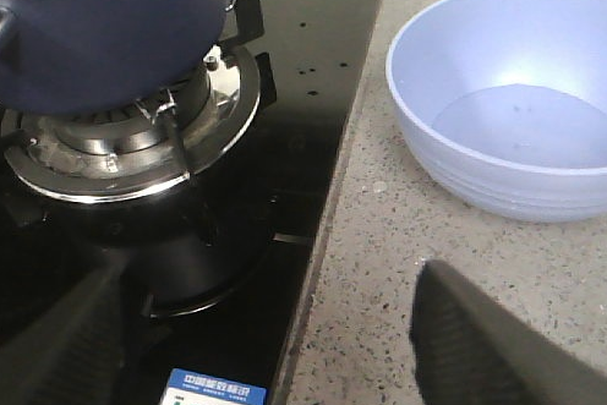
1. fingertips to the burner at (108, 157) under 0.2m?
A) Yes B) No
B
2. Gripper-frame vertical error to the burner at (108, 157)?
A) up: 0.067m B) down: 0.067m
B
